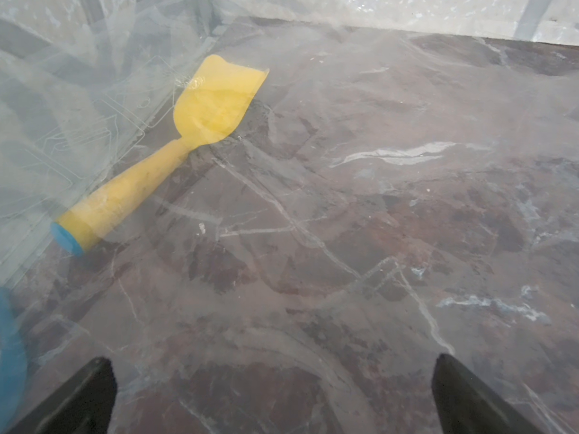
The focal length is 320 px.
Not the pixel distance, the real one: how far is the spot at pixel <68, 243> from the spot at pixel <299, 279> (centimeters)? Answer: Close to 13.6 cm.
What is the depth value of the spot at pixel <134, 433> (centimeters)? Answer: Looks like 15.2 cm.
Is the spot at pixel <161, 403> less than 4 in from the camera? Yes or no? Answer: No.
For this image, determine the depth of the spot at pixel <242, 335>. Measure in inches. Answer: The camera is 6.9 in from the spot at pixel <242, 335>.
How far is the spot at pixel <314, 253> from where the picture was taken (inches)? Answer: 7.9 in from the camera.
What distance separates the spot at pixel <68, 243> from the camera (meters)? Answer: 0.179 m from the camera.
